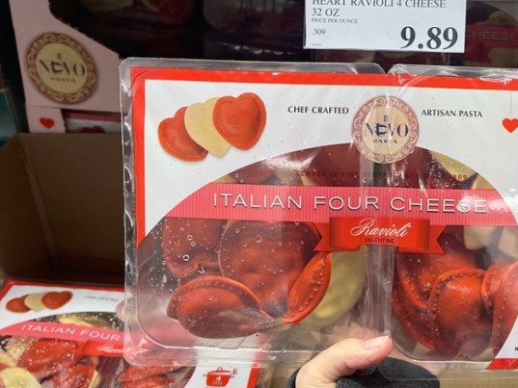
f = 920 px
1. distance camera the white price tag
Somewhere near 660 millimetres.
